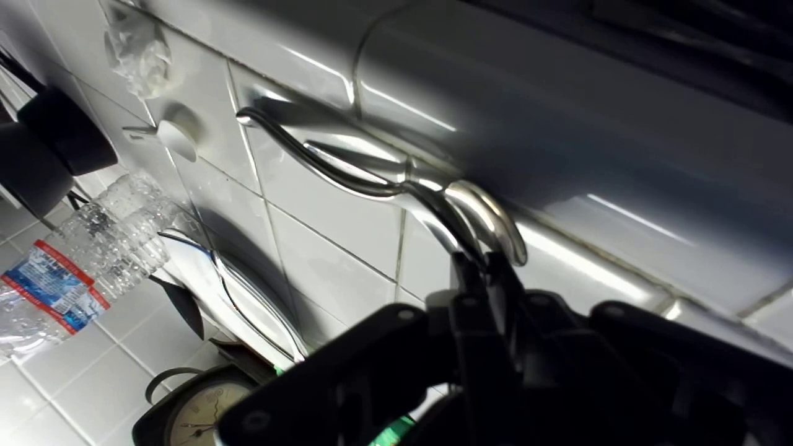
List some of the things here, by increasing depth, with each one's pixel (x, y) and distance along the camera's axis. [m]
1. crumpled clear plastic: [135, 51], 0.245 m
2. white plastic hook: [173, 136], 0.316 m
3. clear plastic bottle: [113, 240], 0.427 m
4. black alarm clock: [189, 415], 0.638 m

